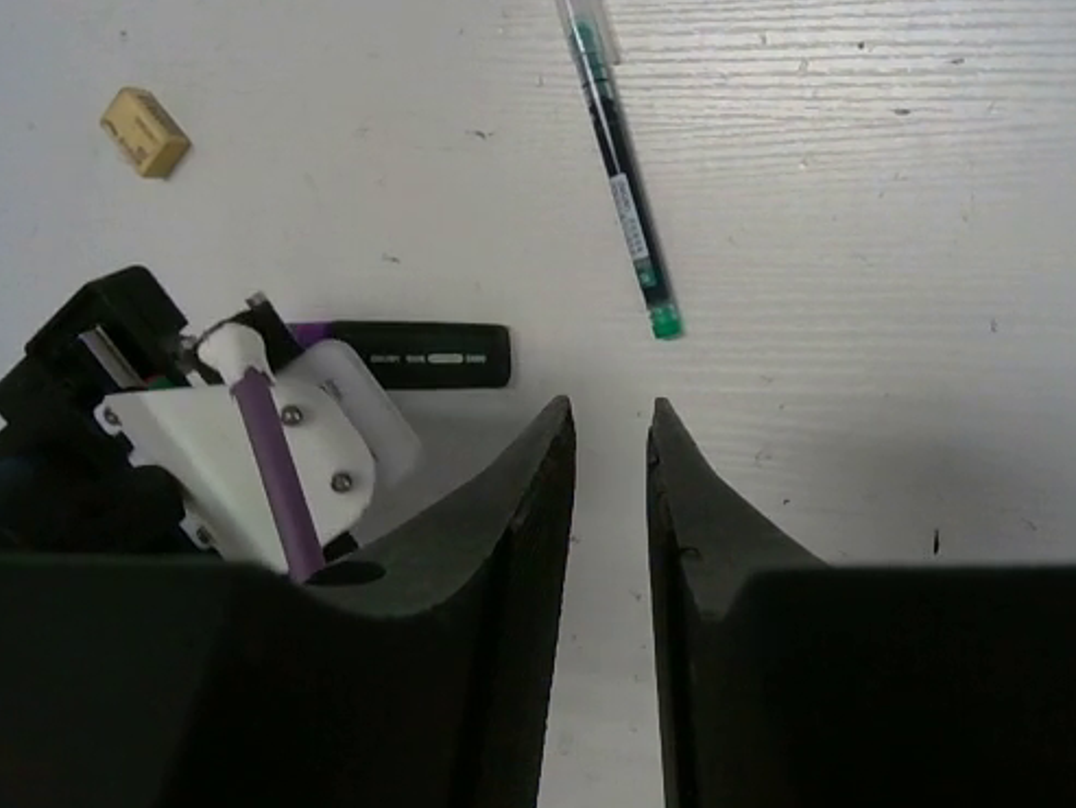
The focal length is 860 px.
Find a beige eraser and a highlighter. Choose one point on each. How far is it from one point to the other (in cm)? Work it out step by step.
Beige eraser: pixel (145, 132), depth ≈ 35.4 cm
Highlighter: pixel (420, 357), depth ≈ 32.2 cm
Gap in the image plane ≈ 15.5 cm
Depth gap = 35.4 - 32.2 = 3.2 cm
Straight-line distance = √(gap in the image plane² + depth gap²) = √(15.5² + 3.2²) = 15.8 cm
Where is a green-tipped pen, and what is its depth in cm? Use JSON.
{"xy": [614, 156], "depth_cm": 29.5}
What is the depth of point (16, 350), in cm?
40.9
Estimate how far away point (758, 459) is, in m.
0.300
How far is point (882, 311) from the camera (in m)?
0.281
